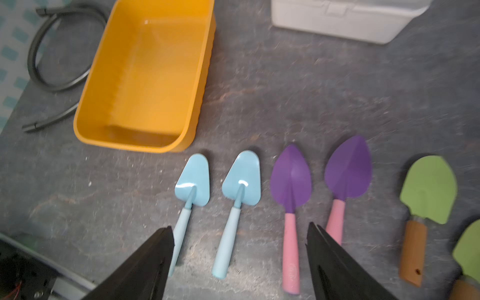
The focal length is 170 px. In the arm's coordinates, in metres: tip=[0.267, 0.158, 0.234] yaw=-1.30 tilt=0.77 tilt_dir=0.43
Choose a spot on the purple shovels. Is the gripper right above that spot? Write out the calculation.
Purple shovels: at (290, 179)
Where the gripper would land: (255, 213)
Offset right in the picture: about 0.066 m
Offset up in the picture: about 0.057 m
Picture right, in the arm's axes = (cos(yaw), sin(yaw)) = (cos(-1.30), sin(-1.30)) = (0.267, -0.964)
Picture up, in the arm's axes = (-sin(yaw), cos(yaw)) = (0.964, 0.267)
Move = offset right * picture right + offset up * picture up = 0.066 * (0.267, -0.964) + 0.057 * (0.964, 0.267) = (0.073, -0.048) m
Target = tip + move = (0.267, 0.158) + (0.073, -0.048) = (0.340, 0.110) m
Length of the move = sqrt(0.073^2 + (-0.048)^2) = 0.087 m
Lined up (within 0.02 m)? 0.087 >= 0.02, so no
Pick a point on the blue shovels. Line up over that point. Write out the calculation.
Blue shovels: at (235, 181)
Where the gripper would land: (255, 213)
Offset right in the picture: about -0.036 m
Offset up in the picture: about 0.053 m
Picture right, in the arm's axes = (cos(yaw), sin(yaw)) = (cos(-1.30), sin(-1.30)) = (0.267, -0.964)
Picture up, in the arm's axes = (-sin(yaw), cos(yaw)) = (0.964, 0.267)
Move = offset right * picture right + offset up * picture up = -0.036 * (0.267, -0.964) + 0.053 * (0.964, 0.267) = (0.041, 0.049) m
Target = tip + move = (0.267, 0.158) + (0.041, 0.049) = (0.308, 0.207) m
Length of the move = sqrt(0.041^2 + 0.049^2) = 0.064 m
Lined up to begin with (within 0.02 m)? 0.064 >= 0.02, so no
